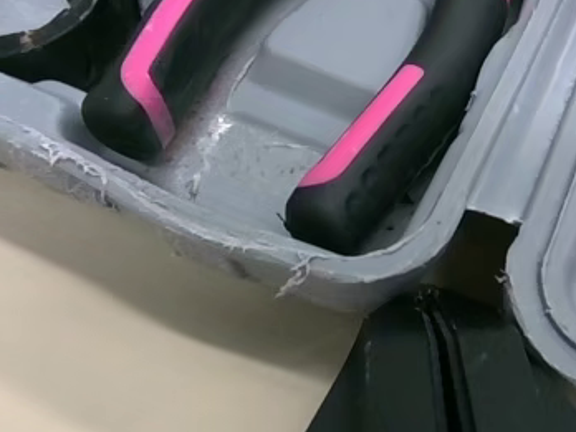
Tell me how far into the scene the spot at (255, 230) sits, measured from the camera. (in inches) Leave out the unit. 3.4
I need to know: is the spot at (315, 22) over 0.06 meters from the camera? Yes
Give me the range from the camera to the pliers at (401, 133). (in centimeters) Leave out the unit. 9.9
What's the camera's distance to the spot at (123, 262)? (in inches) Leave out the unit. 4.5
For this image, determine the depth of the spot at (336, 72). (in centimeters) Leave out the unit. 11.5
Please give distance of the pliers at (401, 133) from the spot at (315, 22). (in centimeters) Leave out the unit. 3.5
